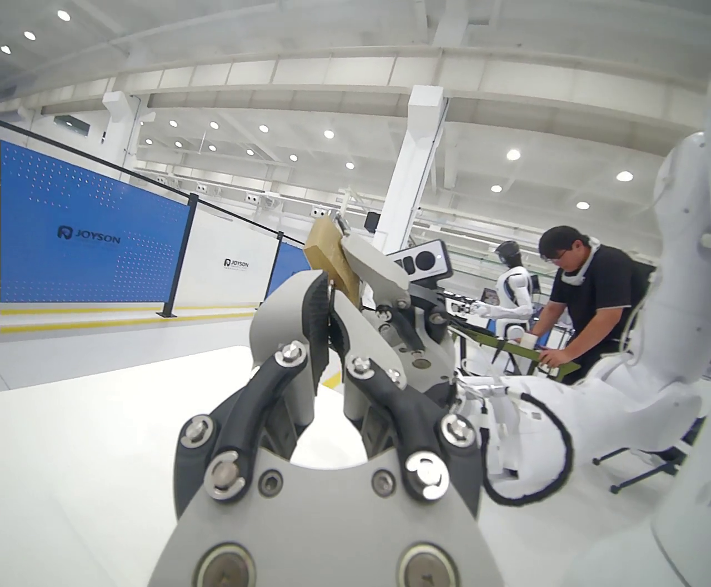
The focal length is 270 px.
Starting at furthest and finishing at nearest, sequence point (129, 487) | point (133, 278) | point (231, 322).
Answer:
point (231, 322) > point (133, 278) > point (129, 487)

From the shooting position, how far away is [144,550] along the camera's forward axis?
22.5cm

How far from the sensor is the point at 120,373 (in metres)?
0.478

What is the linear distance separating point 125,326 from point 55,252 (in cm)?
64.2

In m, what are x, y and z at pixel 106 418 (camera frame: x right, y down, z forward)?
(-0.337, 0.178, 0.368)

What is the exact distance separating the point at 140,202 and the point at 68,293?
803mm

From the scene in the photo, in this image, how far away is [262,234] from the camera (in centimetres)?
326.5

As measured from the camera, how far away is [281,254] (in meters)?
3.718

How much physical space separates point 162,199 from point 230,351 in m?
1.978

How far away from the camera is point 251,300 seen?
11.393 feet

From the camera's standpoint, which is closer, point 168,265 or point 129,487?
point 129,487

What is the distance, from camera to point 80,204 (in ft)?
5.264

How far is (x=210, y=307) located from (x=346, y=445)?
278.1 cm

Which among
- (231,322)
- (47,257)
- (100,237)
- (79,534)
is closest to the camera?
(79,534)

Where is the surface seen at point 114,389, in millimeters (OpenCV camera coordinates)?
(-378, 158, 432)

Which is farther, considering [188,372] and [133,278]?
[133,278]

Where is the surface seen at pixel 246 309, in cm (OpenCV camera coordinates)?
(-117.6, 17.1, 344.8)

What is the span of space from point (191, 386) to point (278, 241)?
10.566 ft

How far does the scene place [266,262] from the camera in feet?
11.516

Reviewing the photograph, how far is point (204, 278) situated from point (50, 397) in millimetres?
2522

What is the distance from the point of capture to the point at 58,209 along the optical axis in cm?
150.5

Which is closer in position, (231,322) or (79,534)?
(79,534)

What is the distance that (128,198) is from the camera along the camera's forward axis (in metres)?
1.851
